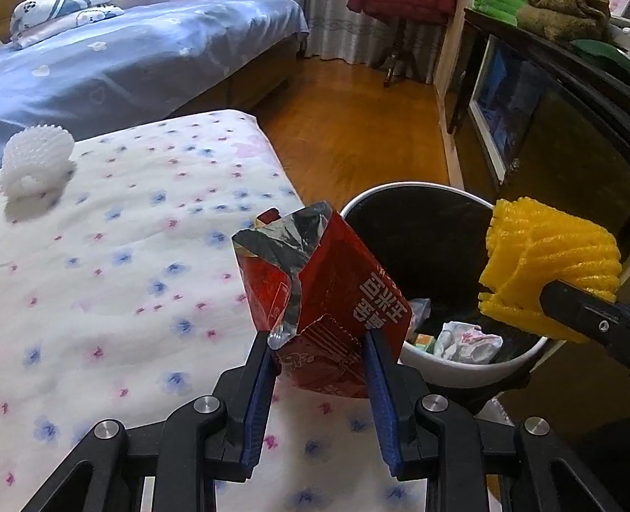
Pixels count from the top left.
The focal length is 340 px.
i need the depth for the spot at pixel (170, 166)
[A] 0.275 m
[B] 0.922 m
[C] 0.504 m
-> A
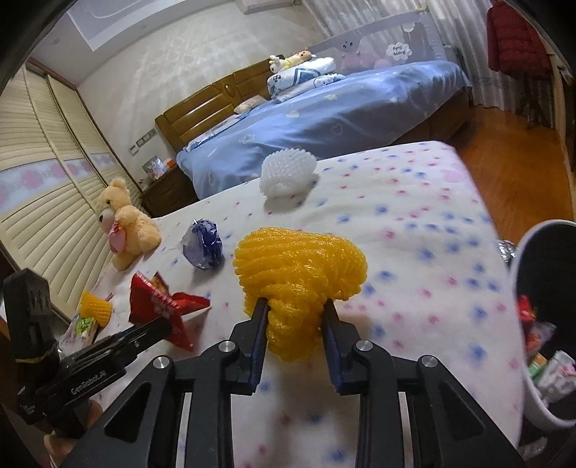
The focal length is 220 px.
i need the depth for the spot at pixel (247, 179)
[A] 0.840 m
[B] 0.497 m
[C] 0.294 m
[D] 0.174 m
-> B
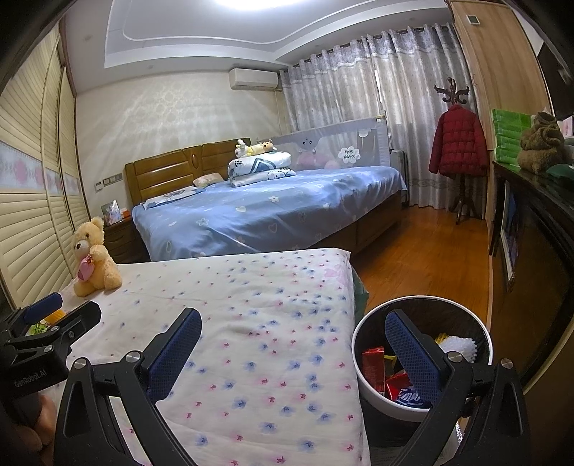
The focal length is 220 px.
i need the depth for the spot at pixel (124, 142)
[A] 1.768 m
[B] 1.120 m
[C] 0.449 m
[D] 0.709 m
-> A
